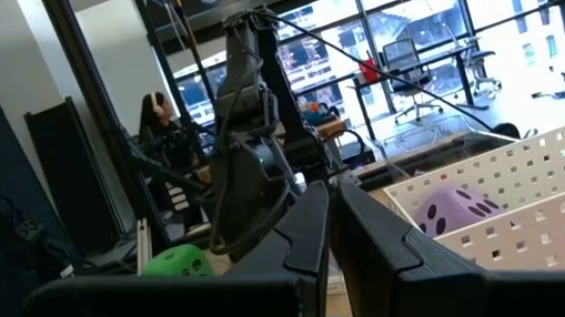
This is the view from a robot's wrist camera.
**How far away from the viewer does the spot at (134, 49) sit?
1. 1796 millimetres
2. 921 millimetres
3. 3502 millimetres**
3

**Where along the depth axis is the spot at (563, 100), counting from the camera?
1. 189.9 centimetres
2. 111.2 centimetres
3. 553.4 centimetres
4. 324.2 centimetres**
4

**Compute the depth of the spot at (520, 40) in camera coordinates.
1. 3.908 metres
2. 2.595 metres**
1

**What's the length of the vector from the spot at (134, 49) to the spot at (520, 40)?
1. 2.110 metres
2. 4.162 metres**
2

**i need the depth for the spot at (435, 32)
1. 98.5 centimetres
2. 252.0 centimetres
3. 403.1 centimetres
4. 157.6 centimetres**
3

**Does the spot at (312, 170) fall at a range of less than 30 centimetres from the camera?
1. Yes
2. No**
2

